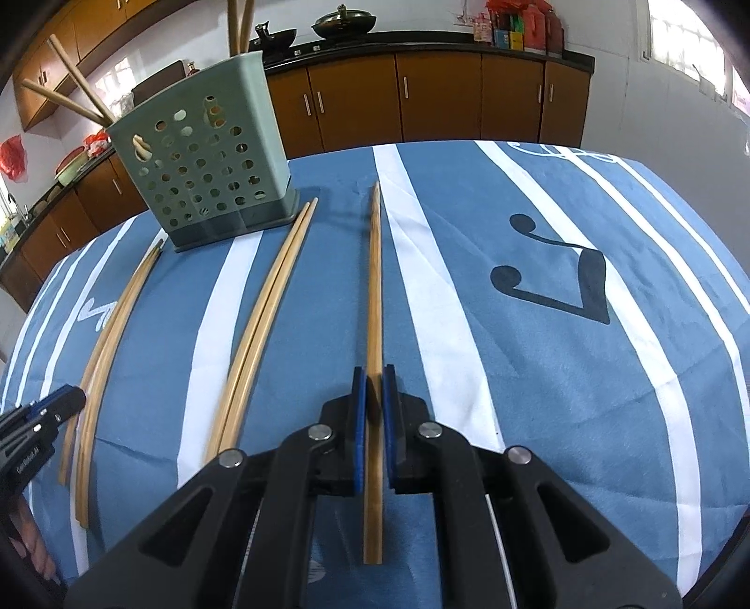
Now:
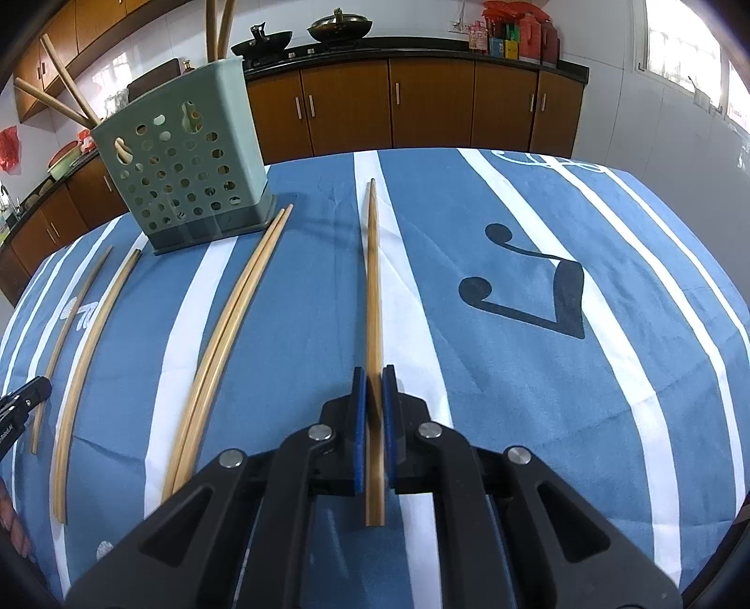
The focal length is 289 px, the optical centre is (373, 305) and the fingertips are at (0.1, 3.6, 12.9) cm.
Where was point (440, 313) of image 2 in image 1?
[473, 299]
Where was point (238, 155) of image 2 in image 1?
[263, 148]
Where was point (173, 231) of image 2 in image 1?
[195, 227]
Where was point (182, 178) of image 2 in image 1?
[205, 173]
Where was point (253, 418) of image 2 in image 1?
[293, 410]
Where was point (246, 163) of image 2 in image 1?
[271, 157]
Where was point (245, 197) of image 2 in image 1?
[270, 191]
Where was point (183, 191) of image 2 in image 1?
[206, 187]
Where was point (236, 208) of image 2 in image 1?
[261, 203]
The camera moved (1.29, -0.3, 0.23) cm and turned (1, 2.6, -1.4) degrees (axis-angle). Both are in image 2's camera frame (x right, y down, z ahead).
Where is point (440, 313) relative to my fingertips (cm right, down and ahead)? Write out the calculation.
Same point in image 1: (473, 299)
Lens distortion: too large to triangulate
Depth ≈ 15.7 cm
Right of the camera = (x - centre x) * depth / focal length = (440 - 373) * 15.7 / 289 = 3.6 cm
Down from the camera = (y - centre y) * depth / focal length = (313 - 305) * 15.7 / 289 = 0.4 cm
From the fingertips = (right, down, depth) - fingertips = (3.6, 0.4, 15.7) - (0.1, 3.6, 12.9) = (3.5, -3.2, 2.8) cm
Between the fingers? no
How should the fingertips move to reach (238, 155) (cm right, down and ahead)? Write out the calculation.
Same point in image 1: (263, 148)
Lens distortion: too large to triangulate
Depth ≈ 17.2 cm
Right of the camera ≈ -9.8 cm
Down from the camera ≈ -10.9 cm
From the fingertips = (right, down, depth) - fingertips = (-9.8, -10.9, 17.2) - (0.1, 3.6, 12.9) = (-9.9, -14.5, 4.3) cm
Between the fingers? no
